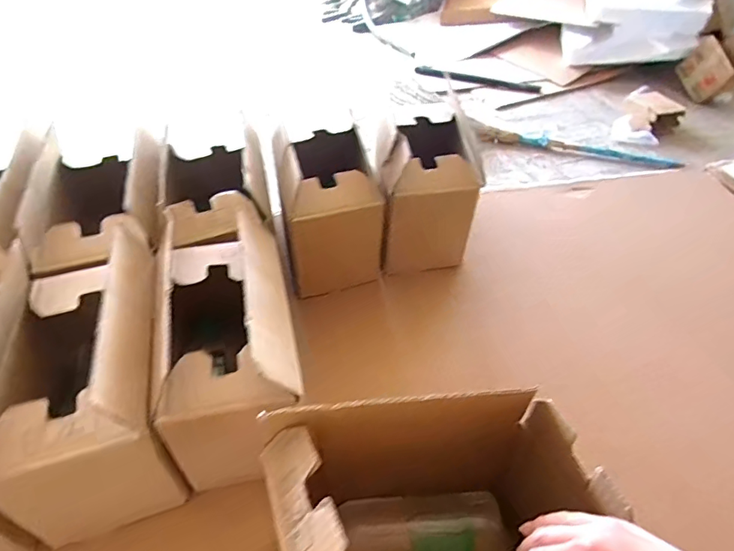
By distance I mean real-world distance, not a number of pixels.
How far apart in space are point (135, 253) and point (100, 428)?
18.4cm

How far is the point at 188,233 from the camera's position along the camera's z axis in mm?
574

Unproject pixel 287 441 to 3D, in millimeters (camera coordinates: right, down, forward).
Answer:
(-63, 131, 376)

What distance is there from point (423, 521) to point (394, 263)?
0.390m

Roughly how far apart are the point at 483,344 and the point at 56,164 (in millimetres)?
997

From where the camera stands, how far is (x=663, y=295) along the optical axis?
1074 millimetres

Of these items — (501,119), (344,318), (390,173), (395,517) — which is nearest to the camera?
(395,517)

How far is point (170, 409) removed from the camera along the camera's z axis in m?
0.426

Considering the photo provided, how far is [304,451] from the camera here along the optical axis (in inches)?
14.06

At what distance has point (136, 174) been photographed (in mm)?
559

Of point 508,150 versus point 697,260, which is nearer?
point 697,260

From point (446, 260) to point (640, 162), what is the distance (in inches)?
89.97

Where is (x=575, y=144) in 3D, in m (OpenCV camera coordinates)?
(1.085, -0.680, 2.478)

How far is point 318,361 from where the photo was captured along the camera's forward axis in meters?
0.706

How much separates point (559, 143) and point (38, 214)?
2.437m

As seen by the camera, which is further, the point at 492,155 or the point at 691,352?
the point at 492,155

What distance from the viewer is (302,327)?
0.713 metres

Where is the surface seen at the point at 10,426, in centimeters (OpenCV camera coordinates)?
(-29.7, 12.6, 39.8)

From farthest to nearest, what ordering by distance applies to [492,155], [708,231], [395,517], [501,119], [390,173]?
[501,119]
[492,155]
[708,231]
[390,173]
[395,517]

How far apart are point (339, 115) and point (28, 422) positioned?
2272 mm

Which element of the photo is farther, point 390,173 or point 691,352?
point 691,352

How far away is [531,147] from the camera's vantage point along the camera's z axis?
8.319 ft

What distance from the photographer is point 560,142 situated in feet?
8.069
